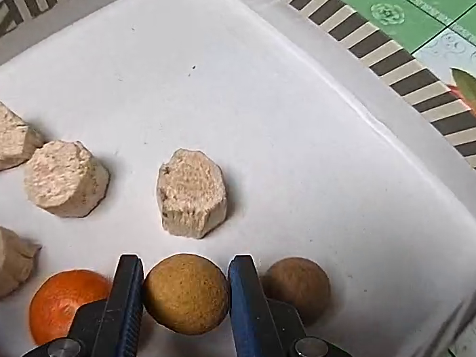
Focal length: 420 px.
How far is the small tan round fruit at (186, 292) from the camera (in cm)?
11.6
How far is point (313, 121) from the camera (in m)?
0.168
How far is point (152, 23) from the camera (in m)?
0.213
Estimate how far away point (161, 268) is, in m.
0.115
